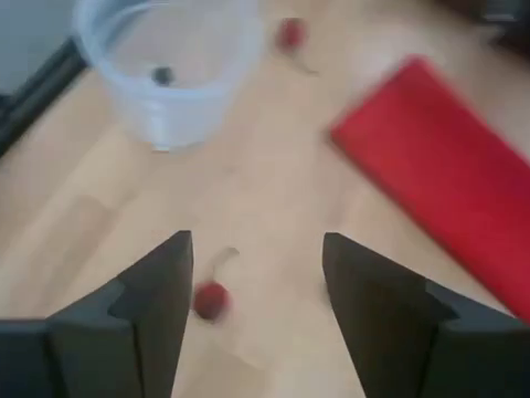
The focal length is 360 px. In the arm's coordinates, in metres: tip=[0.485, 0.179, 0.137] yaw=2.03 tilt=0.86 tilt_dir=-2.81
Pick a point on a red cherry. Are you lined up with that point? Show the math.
Red cherry: at (211, 302)
Where the gripper would land if lowered straight down: (205, 330)
Error right in the image ~ 0.001 m
Error up in the image ~ 0.015 m
Image right, in the arm's axes = (cos(yaw), sin(yaw)) = (cos(2.03), sin(2.03)) = (-0.443, 0.896)
Image up, in the arm's axes = (-sin(yaw), cos(yaw)) = (-0.896, -0.443)
Move = error right * image right + error up * image up = 0.001 * (-0.443, 0.896) + 0.015 * (-0.896, -0.443) = (-0.014, -0.006) m
Target = tip + move = (0.485, 0.179) + (-0.014, -0.006) = (0.471, 0.173) m
Length of the move = sqrt((-0.014)**2 + (-0.006)**2) = 0.015 m
Lined up (within 0.02 m)? 0.015 < 0.02, so yes
